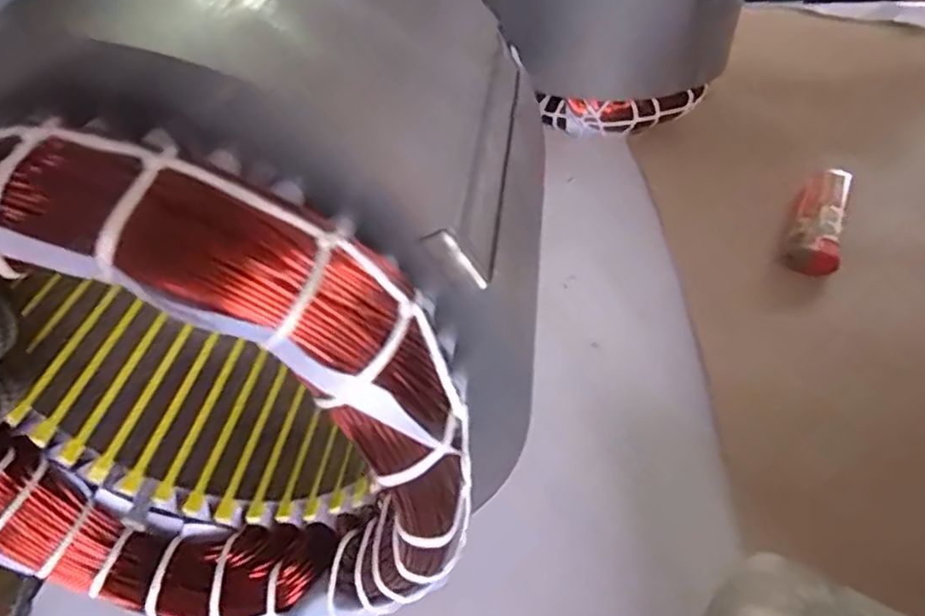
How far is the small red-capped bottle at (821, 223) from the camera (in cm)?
32.2
